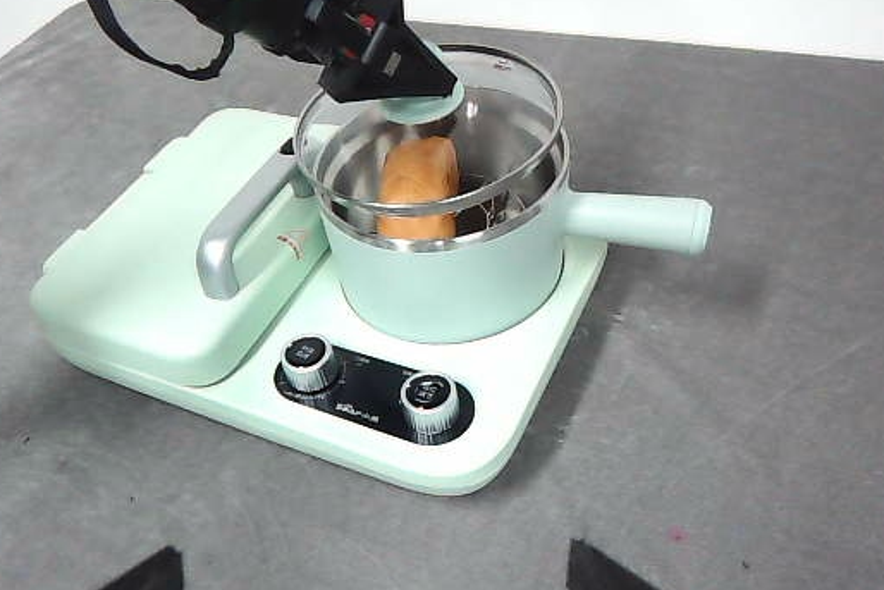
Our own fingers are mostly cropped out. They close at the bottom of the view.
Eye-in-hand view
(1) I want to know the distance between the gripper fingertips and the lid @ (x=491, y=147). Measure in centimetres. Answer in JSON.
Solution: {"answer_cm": 40.3}
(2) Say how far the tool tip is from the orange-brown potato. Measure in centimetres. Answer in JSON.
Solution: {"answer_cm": 38.4}
